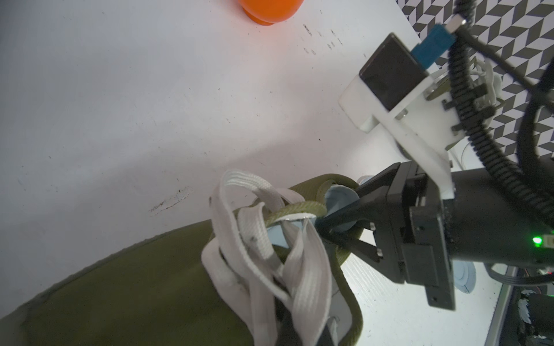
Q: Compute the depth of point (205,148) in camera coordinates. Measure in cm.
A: around 21.1 centimetres
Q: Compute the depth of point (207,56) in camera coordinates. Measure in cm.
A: around 24.0 centimetres
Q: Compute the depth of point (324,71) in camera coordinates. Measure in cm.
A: around 31.3 centimetres
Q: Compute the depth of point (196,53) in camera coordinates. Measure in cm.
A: around 23.5 centimetres
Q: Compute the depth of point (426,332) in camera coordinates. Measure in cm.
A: around 26.0 centimetres
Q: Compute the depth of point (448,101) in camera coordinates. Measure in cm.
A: around 11.2 centimetres
